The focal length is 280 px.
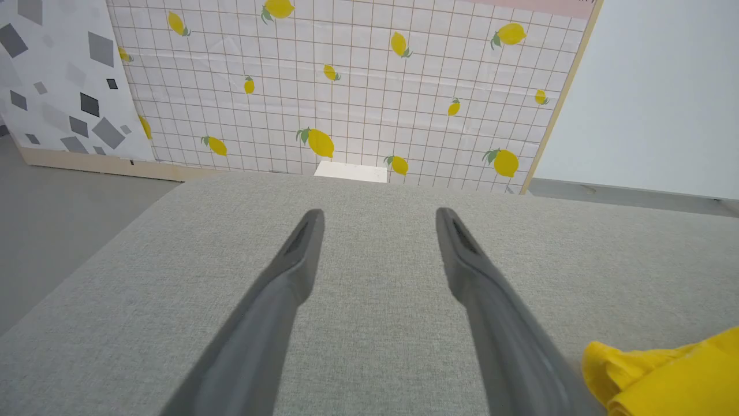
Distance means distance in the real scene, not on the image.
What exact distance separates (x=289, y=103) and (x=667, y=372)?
879 mm

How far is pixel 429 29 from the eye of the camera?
0.709 metres

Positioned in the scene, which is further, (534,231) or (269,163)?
(269,163)

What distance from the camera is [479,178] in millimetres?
927

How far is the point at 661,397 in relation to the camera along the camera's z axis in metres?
0.145

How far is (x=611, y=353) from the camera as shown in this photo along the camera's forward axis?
6.74 inches

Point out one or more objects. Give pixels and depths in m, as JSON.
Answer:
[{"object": "garment", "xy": [664, 375], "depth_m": 0.154}, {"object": "lemon-print wall", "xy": [347, 87], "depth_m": 0.795}]

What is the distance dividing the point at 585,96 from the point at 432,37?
2.046 ft

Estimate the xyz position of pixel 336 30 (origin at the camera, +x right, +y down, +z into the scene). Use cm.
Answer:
(-8.1, -43.4, 71.8)

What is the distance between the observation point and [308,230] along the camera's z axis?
9.7 centimetres

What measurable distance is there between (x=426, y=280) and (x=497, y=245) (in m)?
0.099

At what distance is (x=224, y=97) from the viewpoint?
829 millimetres

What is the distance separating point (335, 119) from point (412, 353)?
754mm

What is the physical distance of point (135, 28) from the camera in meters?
0.730

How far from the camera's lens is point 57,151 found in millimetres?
977

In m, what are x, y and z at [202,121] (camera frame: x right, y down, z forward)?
(-0.520, -0.244, 0.874)

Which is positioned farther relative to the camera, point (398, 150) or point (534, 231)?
point (398, 150)

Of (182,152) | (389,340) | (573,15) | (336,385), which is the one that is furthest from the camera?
(182,152)
